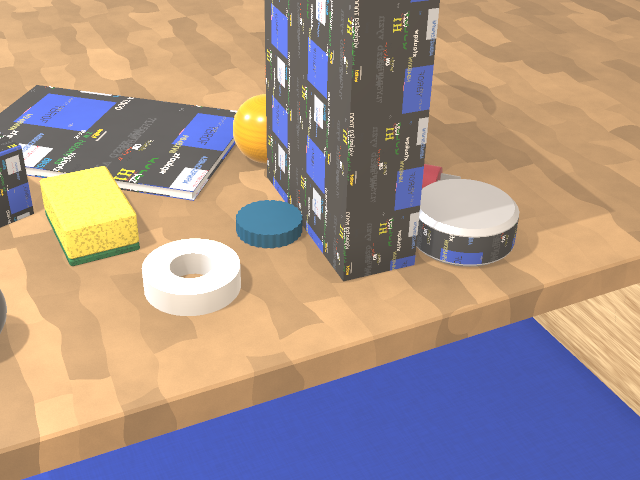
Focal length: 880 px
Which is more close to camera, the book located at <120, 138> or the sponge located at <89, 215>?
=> the sponge
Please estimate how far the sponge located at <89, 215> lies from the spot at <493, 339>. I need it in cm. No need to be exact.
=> approx. 121 centimetres
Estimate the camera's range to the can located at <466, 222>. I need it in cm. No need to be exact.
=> approx. 68 centimetres
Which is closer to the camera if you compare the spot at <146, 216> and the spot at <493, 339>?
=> the spot at <146, 216>
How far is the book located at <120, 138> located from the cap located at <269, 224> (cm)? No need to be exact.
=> approx. 21 centimetres
